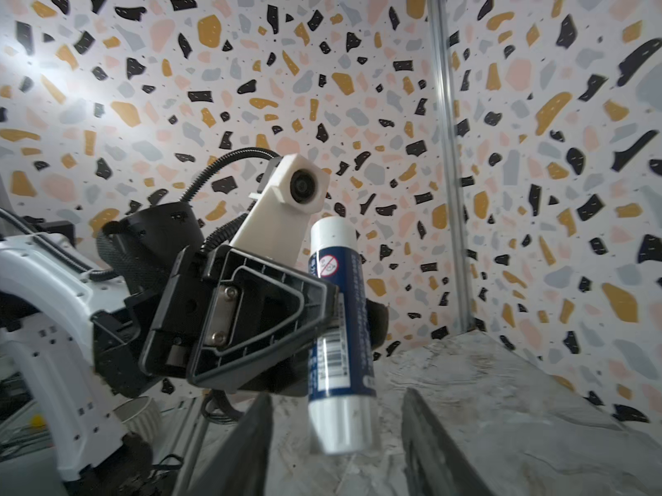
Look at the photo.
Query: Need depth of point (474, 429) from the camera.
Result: 479 millimetres.
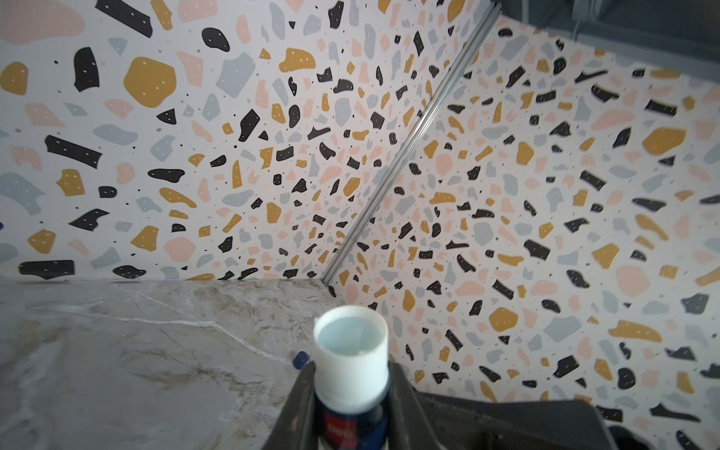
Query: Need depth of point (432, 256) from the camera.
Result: 762 millimetres.
